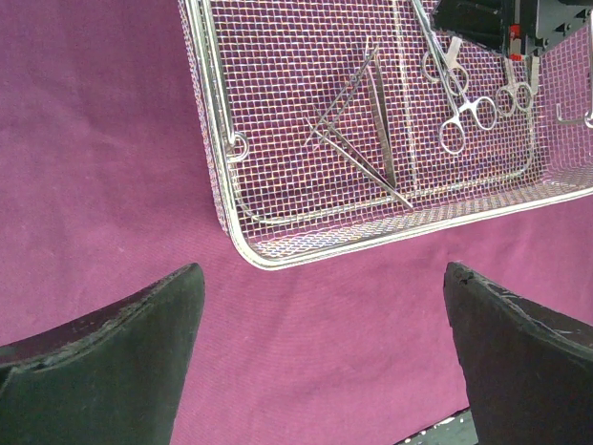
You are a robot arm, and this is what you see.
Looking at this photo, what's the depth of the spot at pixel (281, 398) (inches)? I'd say 12.6 inches.
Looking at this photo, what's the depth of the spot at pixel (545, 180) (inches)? I'd say 15.6 inches.
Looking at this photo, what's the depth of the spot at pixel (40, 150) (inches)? I'd say 10.0 inches.
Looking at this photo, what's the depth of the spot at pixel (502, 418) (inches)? I'd say 3.8 inches.
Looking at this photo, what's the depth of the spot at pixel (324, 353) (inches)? I'd say 13.1 inches.
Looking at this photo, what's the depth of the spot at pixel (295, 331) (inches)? I'd say 12.7 inches.
